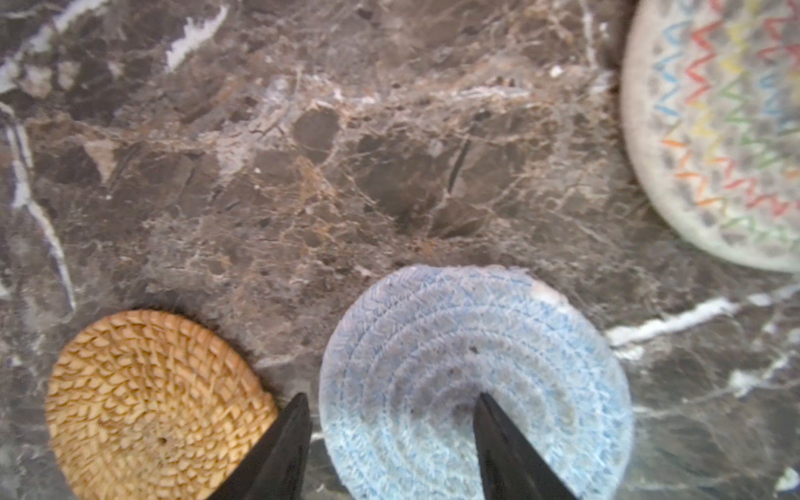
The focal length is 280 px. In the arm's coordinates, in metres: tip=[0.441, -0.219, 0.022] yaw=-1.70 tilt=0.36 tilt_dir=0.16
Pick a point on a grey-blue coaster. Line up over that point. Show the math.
Grey-blue coaster: pixel (446, 334)
Spot straight below the gripper: (388, 402)
Offset right in the picture ~ 0.019 m
Offset up in the picture ~ 0.025 m
Picture right, in the arm's axes = (cos(yaw), sin(yaw)) = (cos(-1.70), sin(-1.70)) = (-0.129, -0.992)
Picture up, in the arm's axes = (-sin(yaw), cos(yaw)) = (0.992, -0.129)
Move = offset right * picture right + offset up * picture up = 0.019 * (-0.129, -0.992) + 0.025 * (0.992, -0.129) = (0.022, -0.022) m
Target = tip + move = (0.441, -0.219) + (0.022, -0.022) = (0.463, -0.241) m
Length of the move = sqrt(0.022**2 + (-0.022)**2) = 0.031 m
Lined up before moving (within 0.02 m)? 0.031 >= 0.02, so no
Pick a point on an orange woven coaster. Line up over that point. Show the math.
Orange woven coaster: pixel (159, 408)
Spot straight below the gripper: (388, 402)
Offset right in the picture ~ -0.094 m
Offset up in the picture ~ -0.012 m
Picture right, in the arm's axes = (cos(yaw), sin(yaw)) = (cos(-1.70), sin(-1.70)) = (-0.129, -0.992)
Picture up, in the arm's axes = (-sin(yaw), cos(yaw)) = (0.992, -0.129)
Move = offset right * picture right + offset up * picture up = -0.094 * (-0.129, -0.992) + (-0.012) * (0.992, -0.129) = (0.000, 0.095) m
Target = tip + move = (0.441, -0.219) + (0.000, 0.095) = (0.441, -0.124) m
Length of the move = sqrt(0.000**2 + 0.095**2) = 0.095 m
Lined up before moving (within 0.02 m)? 0.095 >= 0.02, so no
